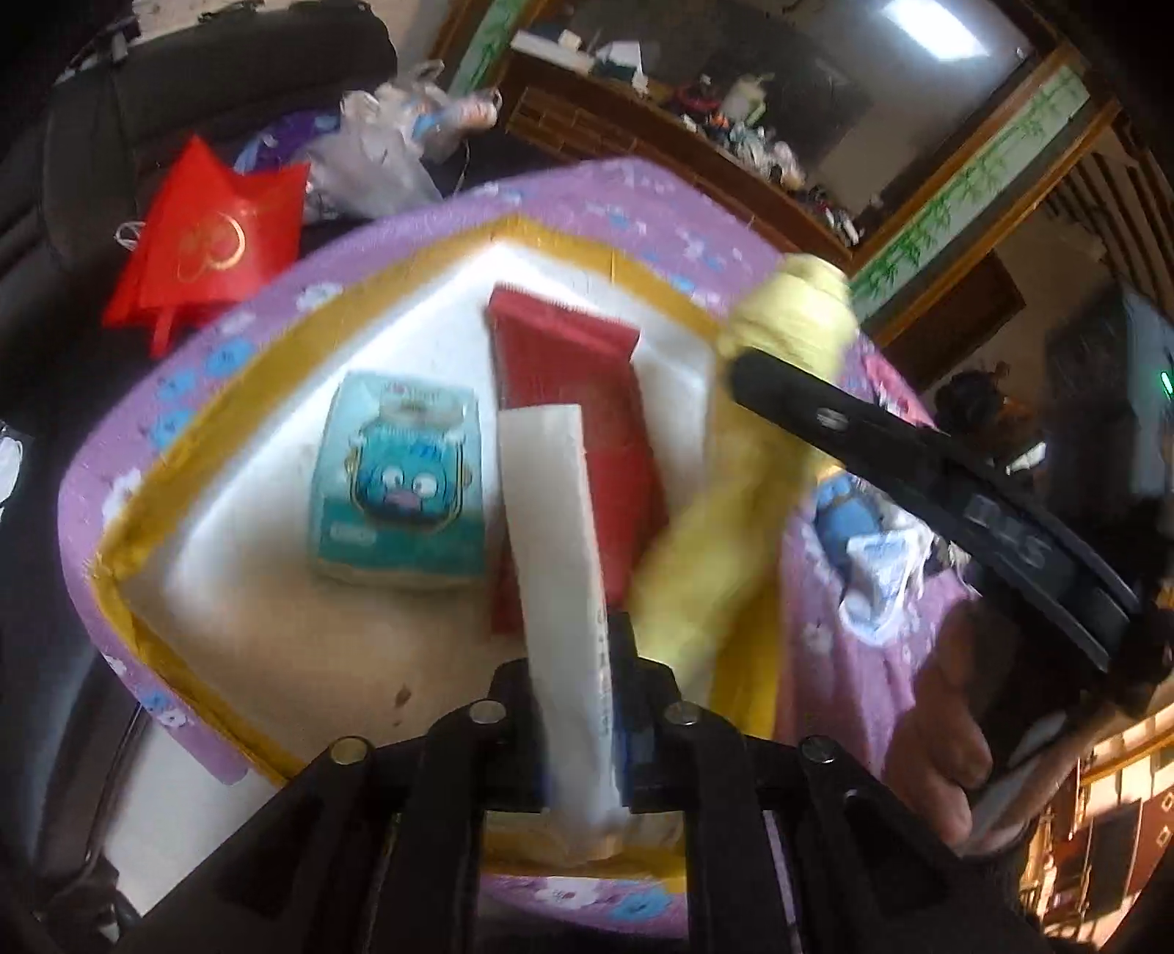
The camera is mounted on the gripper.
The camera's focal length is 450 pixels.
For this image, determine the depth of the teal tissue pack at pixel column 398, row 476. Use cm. roughly 14.0 cm
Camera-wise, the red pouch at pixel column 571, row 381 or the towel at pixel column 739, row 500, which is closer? the towel
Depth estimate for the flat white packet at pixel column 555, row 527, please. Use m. roughly 0.084 m
